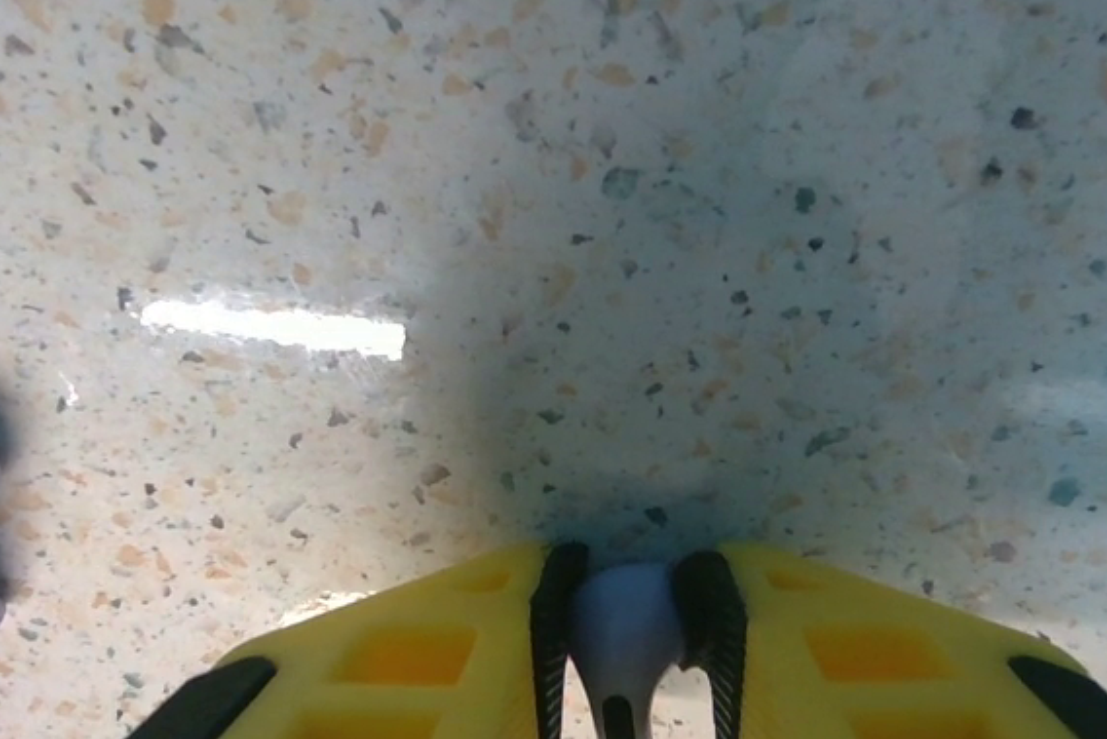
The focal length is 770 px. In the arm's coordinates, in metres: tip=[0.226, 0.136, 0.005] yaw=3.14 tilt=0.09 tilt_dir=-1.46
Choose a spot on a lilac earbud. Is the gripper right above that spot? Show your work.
Lilac earbud: pixel (622, 632)
Going straight down, the gripper lands at: (635, 578)
Error right in the image ≈ -0.001 m
Error up in the image ≈ 0.002 m
Image right, in the arm's axes = (cos(yaw), sin(yaw)) = (cos(3.14), sin(3.14)) = (-1.000, 0.002)
Image up, in the arm's axes = (-sin(yaw), cos(yaw)) = (-0.002, -1.000)
Move = error right × image right + error up × image up = -0.001 × (-1.000, 0.002) + 0.002 × (-0.002, -1.000) = (0.001, -0.002) m
Goal = tip + move = (0.226, 0.136) + (0.001, -0.002) = (0.227, 0.134) m
Length of the move = √(0.001² + (-0.002)²) = 0.002 m
Lined up (within 0.02 m)? 0.002 < 0.02, so yes
